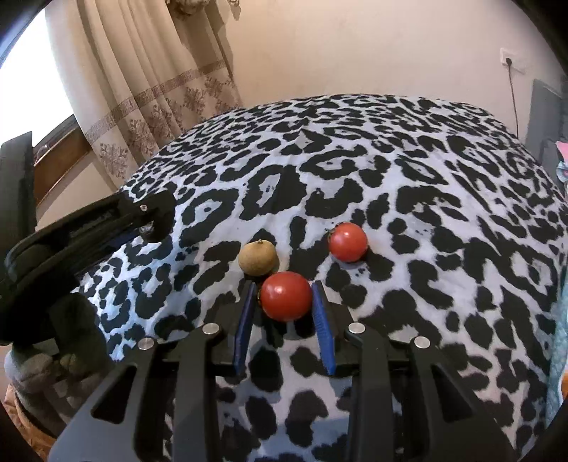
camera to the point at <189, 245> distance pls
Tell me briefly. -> Roughly 0.201 m from the viewpoint.
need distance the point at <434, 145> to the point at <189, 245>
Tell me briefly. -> roughly 0.302 m
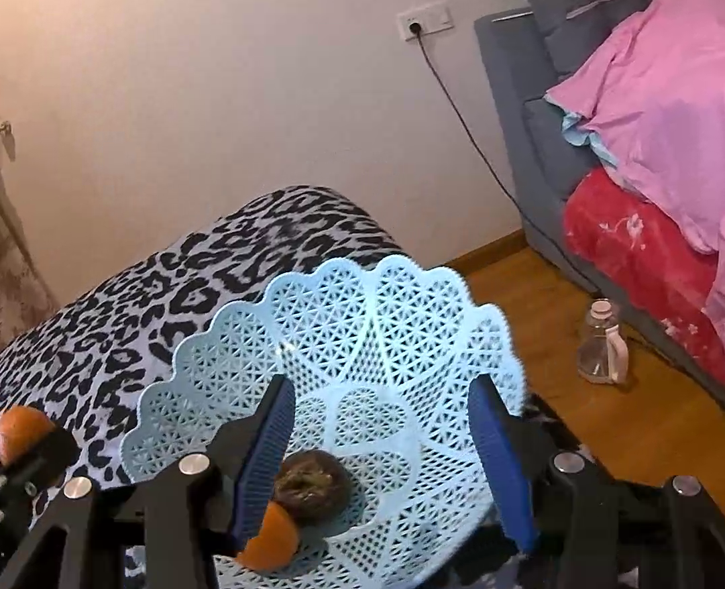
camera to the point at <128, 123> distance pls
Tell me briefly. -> Roughly 1.025 m from the viewpoint.
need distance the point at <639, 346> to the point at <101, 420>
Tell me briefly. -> roughly 1.191 m
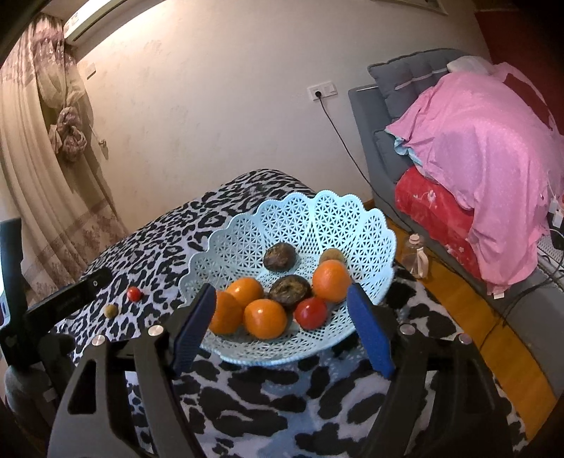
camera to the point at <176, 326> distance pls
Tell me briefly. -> Roughly 0.073 m from the viewpoint.
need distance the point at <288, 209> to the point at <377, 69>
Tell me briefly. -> roughly 1.191 m
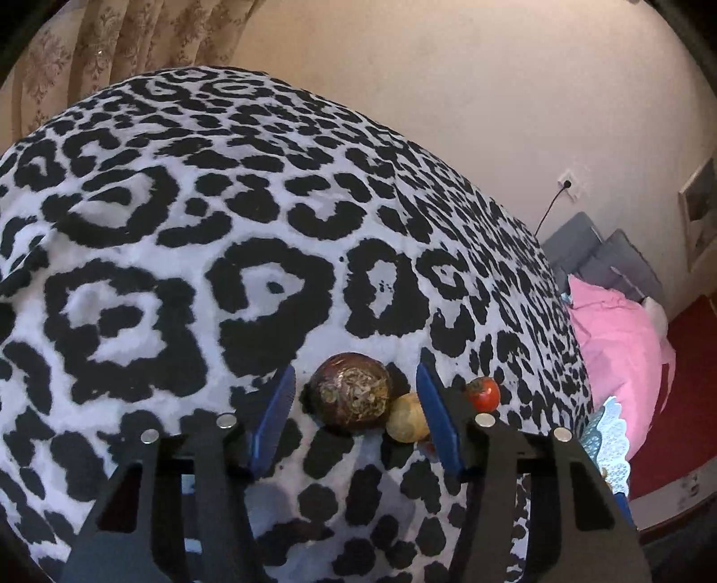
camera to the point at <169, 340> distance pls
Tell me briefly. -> Roughly 0.102 m from the viewpoint.
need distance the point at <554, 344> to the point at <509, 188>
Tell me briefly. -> roughly 1.004 m
